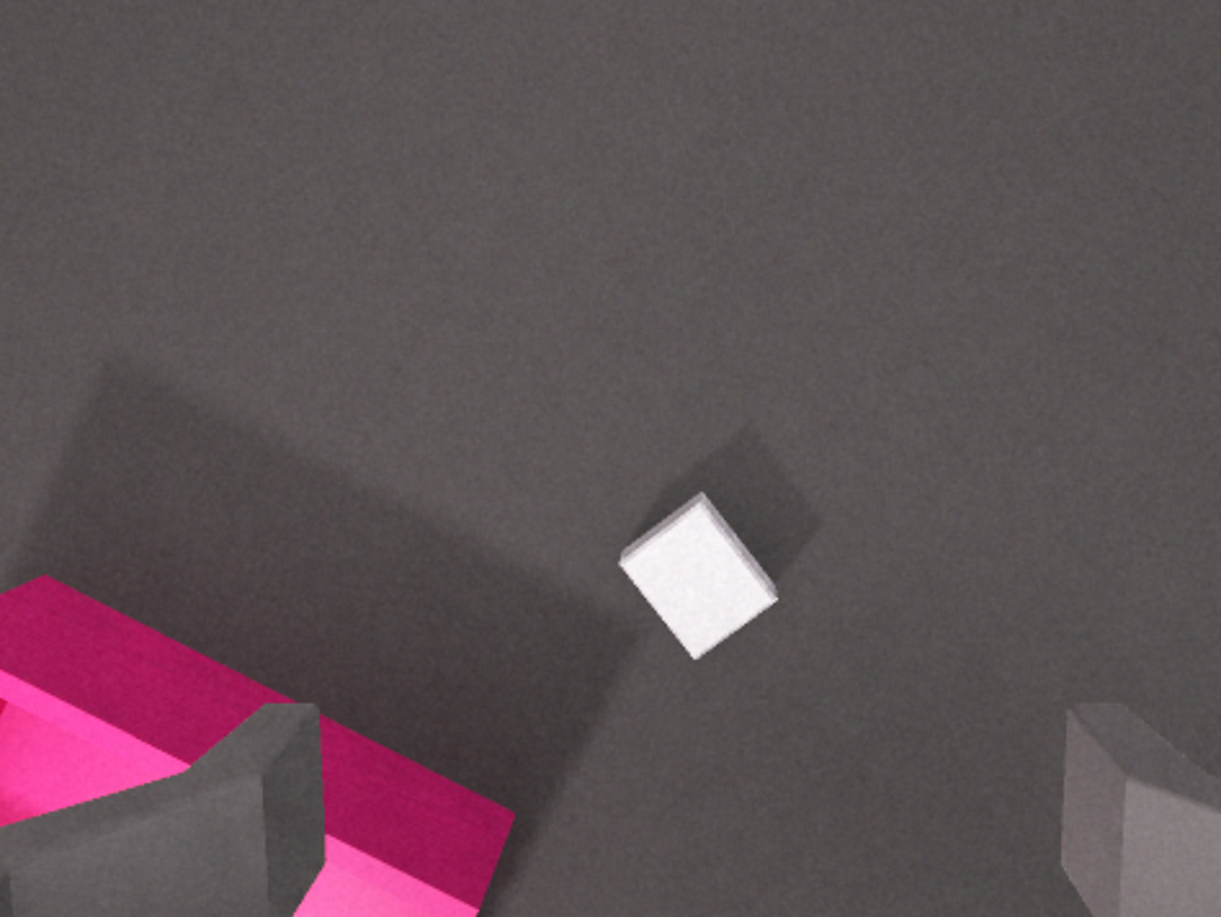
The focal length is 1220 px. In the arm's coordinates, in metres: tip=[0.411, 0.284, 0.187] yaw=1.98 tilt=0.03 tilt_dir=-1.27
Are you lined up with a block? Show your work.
Block: at (699, 575)
Where the gripper would land: (705, 577)
Error right in the image ≈ -0.002 m
Error up in the image ≈ 0.001 m
Image right, in the arm's axes = (cos(yaw), sin(yaw)) = (cos(1.98), sin(1.98)) = (-0.398, 0.917)
Image up, in the arm's axes = (-sin(yaw), cos(yaw)) = (-0.917, -0.398)
Move = error right × image right + error up × image up = -0.002 × (-0.398, 0.917) + 0.001 × (-0.917, -0.398) = (0.000, -0.002) m
New position = tip + move = (0.411, 0.284) + (0.000, -0.002) = (0.411, 0.282) m
Distance to move = √(0.000² + (-0.002)²) = 0.002 m
Lined up (within 0.02 m)? 0.002 < 0.02, so yes
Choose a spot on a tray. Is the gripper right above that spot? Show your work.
Tray: at (160, 725)
Where the gripper would land: (705, 577)
Error right in the image ≈ -0.115 m
Error up in the image ≈ -0.027 m
Image right, in the arm's axes = (cos(yaw), sin(yaw)) = (cos(1.98), sin(1.98)) = (-0.398, 0.917)
Image up, in the arm's axes = (-sin(yaw), cos(yaw)) = (-0.917, -0.398)
Move = error right × image right + error up × image up = -0.115 × (-0.398, 0.917) + (-0.027) × (-0.917, -0.398) = (0.071, -0.095) m
New position = tip + move = (0.411, 0.284) + (0.071, -0.095) = (0.482, 0.189) m
Distance to move = √(0.071² + (-0.095)²) = 0.119 m
Lined up (within 0.02 m)? 0.119 ≥ 0.02, so no
